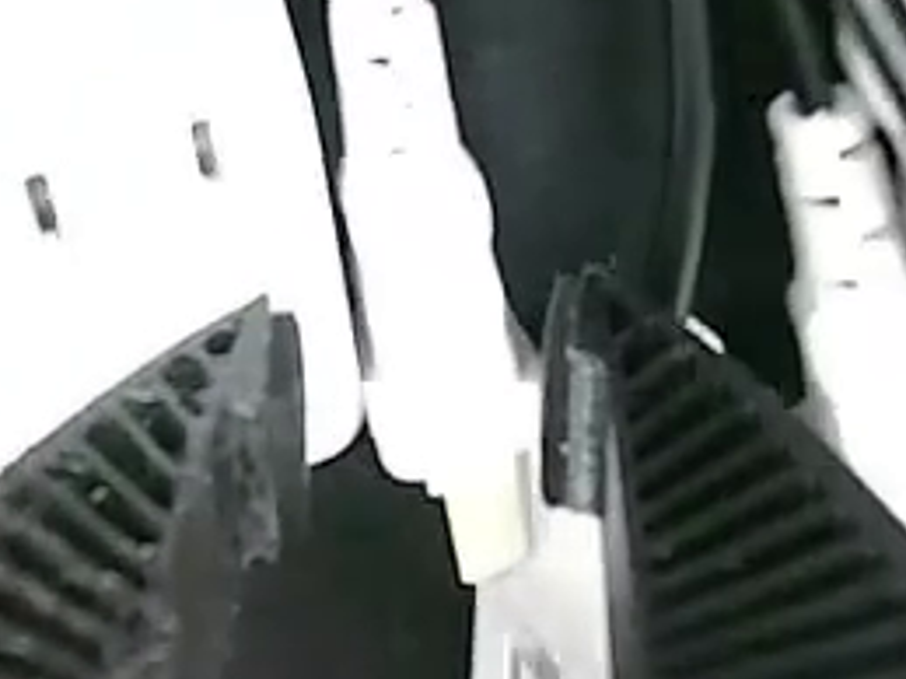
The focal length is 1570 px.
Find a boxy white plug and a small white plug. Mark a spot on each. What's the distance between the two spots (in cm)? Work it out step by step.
Boxy white plug: pixel (85, 113), depth ≈ 12.2 cm
Small white plug: pixel (453, 400), depth ≈ 12.9 cm
Gap in the image plane ≈ 3.7 cm
Depth gap = 12.9 − 12.2 = 0.7 cm
Straight-line distance = √(gap in the image plane² + depth gap²) = √(3.7² + 0.7²) = 3.8 cm
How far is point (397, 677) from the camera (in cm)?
15.9
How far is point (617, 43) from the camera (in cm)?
12.9
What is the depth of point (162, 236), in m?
0.127
